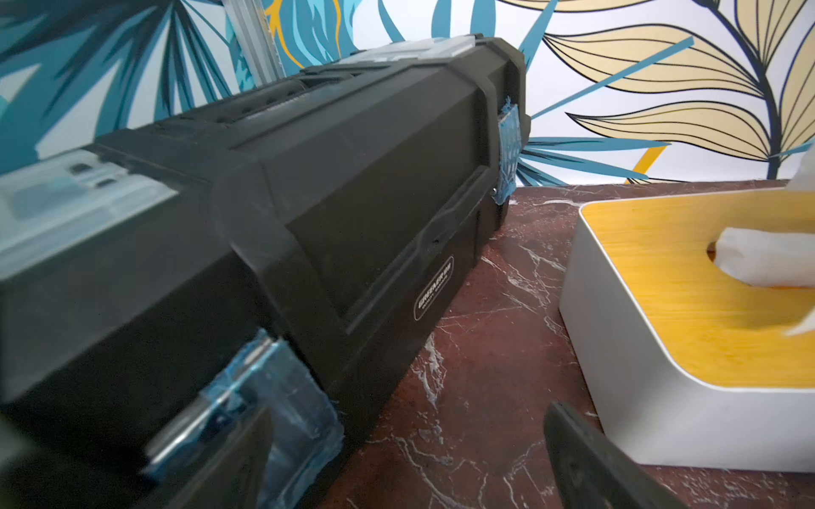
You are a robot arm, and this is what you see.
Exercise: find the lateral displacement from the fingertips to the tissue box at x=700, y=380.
11.5 cm right, roughly.
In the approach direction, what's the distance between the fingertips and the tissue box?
1.6 cm from the fingertips.
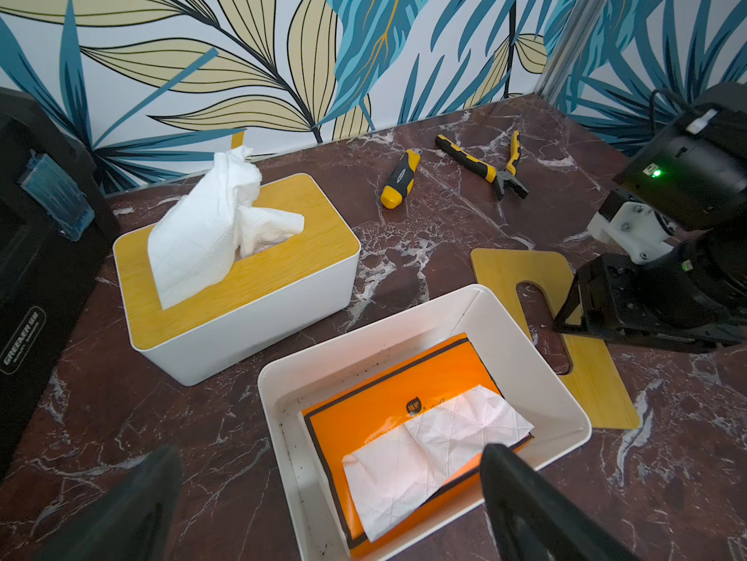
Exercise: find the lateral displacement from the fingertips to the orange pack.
1.3 cm right, roughly.
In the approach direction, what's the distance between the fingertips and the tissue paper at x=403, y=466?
7.5 cm from the fingertips.
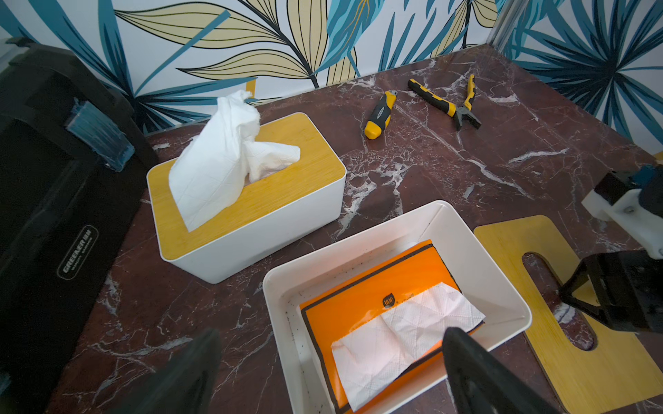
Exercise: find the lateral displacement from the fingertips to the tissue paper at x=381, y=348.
4.2 cm right, roughly.
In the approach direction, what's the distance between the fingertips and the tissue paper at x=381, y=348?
6.2 cm from the fingertips.
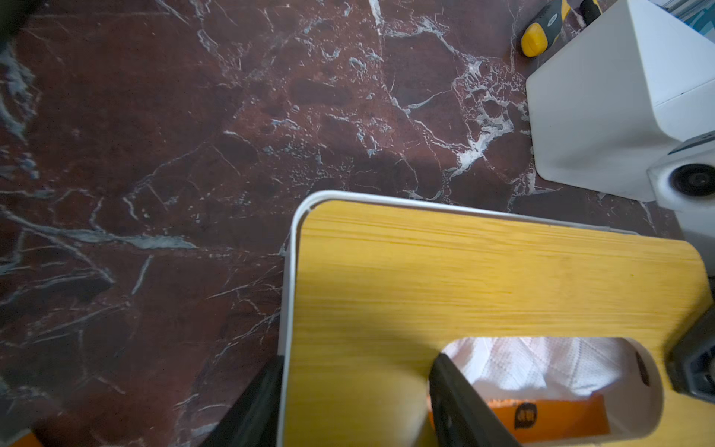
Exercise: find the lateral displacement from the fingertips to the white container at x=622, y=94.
21.7 cm right, roughly.
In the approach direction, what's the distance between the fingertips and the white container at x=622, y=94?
16.5 cm from the fingertips.
